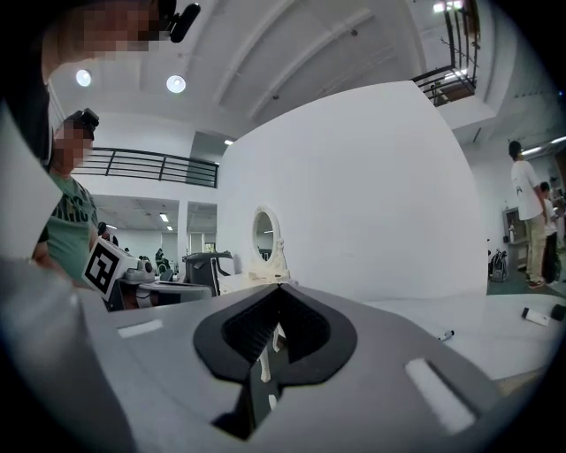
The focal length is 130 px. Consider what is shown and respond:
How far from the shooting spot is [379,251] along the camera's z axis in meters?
0.62

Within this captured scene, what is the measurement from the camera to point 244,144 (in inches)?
80.40

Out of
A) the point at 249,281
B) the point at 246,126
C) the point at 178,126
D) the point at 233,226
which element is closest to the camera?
the point at 249,281

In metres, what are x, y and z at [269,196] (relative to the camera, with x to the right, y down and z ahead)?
(-0.160, -0.293, 1.404)

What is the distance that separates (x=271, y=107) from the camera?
3632 mm

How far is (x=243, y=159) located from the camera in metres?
2.00

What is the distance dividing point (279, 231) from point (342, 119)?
1061 mm

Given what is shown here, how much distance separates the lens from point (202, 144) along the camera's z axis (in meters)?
3.44

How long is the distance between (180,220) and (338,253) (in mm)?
3360

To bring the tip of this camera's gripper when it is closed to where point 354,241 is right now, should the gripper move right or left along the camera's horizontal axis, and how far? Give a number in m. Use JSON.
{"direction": "right", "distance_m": 0.418}

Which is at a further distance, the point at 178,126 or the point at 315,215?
the point at 178,126

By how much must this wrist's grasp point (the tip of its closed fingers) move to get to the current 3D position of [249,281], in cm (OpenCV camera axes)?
(-34.7, 54.0, 118.5)

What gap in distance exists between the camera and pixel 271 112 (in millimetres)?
3853

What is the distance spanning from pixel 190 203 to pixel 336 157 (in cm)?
345.0

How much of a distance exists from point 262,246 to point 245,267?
51.4 cm

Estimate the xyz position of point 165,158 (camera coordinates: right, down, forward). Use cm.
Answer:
(-310.9, -172.1, 261.4)

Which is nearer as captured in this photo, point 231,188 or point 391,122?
point 391,122

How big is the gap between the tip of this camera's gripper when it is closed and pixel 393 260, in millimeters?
735

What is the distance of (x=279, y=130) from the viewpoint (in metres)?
1.32

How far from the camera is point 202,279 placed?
5.025ft

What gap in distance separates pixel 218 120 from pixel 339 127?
183.95 inches

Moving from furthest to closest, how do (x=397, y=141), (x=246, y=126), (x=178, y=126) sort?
(x=246, y=126)
(x=178, y=126)
(x=397, y=141)

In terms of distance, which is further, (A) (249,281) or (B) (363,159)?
(A) (249,281)

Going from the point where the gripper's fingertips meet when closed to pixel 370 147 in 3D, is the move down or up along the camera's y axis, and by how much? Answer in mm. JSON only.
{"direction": "up", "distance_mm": 502}

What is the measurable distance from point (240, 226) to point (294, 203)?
110.9cm

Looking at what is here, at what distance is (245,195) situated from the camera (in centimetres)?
185.8

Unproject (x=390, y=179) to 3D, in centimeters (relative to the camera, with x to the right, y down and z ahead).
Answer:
(55.3, -23.6, 57.0)
